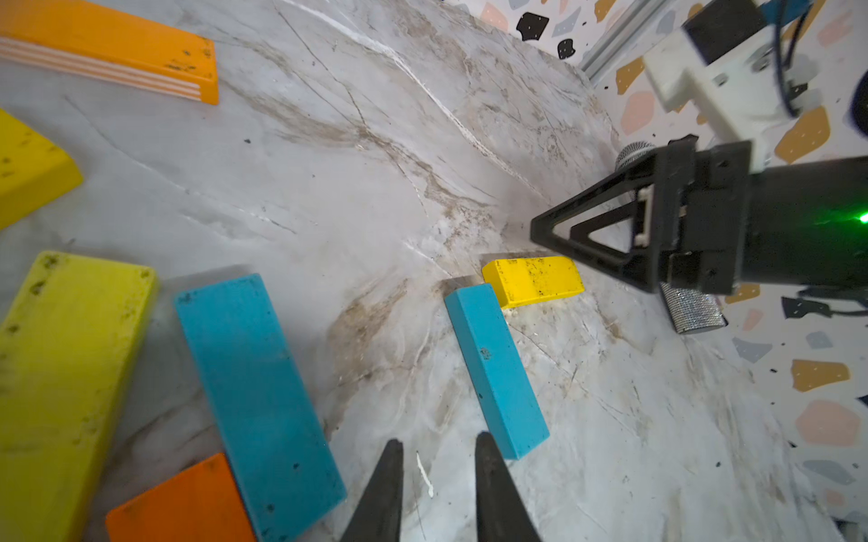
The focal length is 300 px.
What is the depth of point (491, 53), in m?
0.348
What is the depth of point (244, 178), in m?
0.150
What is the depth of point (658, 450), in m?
0.234
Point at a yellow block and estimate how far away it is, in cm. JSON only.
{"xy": [525, 281], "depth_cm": 20.5}
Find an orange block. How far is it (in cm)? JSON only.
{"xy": [73, 36], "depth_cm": 12.5}
